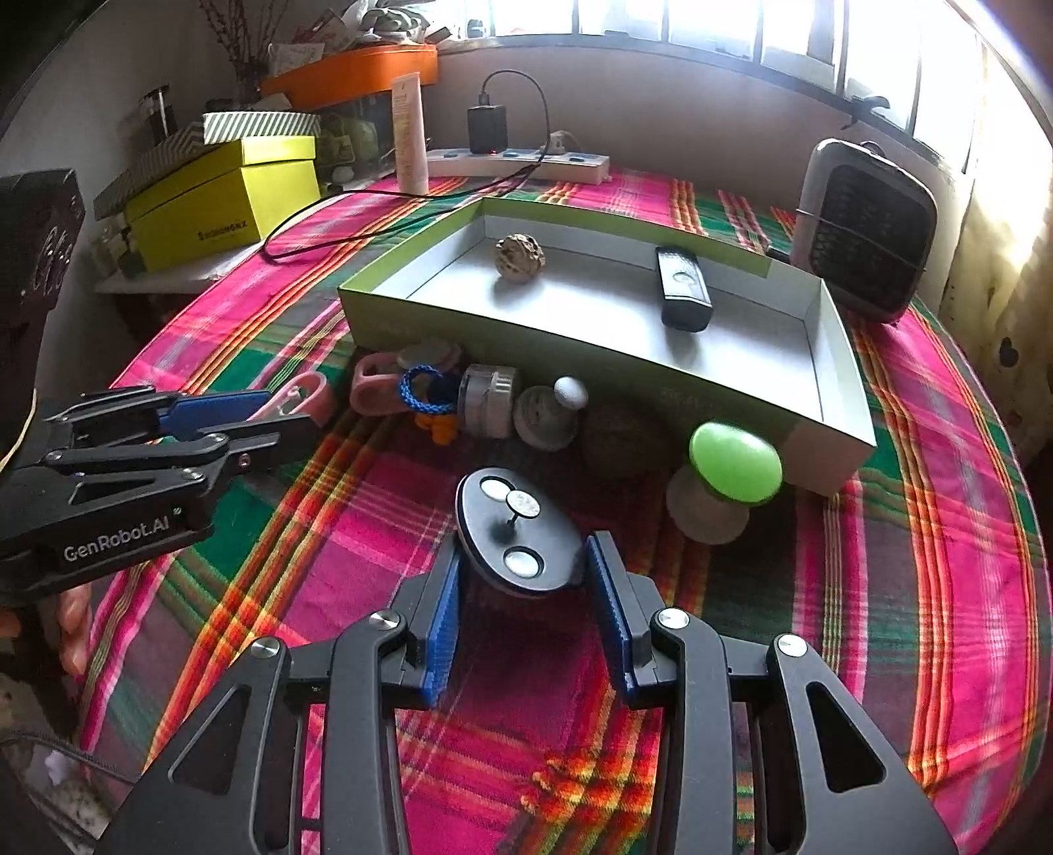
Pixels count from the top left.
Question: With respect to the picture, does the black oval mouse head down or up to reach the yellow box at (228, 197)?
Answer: up

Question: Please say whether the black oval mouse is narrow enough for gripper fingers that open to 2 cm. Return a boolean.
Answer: false

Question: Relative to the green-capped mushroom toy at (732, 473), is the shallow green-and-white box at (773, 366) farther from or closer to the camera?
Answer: farther

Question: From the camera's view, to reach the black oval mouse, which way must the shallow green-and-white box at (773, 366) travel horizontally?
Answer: left

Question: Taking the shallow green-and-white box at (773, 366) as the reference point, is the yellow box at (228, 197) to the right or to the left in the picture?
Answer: left

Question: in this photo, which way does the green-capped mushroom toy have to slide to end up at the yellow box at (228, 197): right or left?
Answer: left

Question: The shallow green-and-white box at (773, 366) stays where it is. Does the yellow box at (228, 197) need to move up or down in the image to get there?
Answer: down

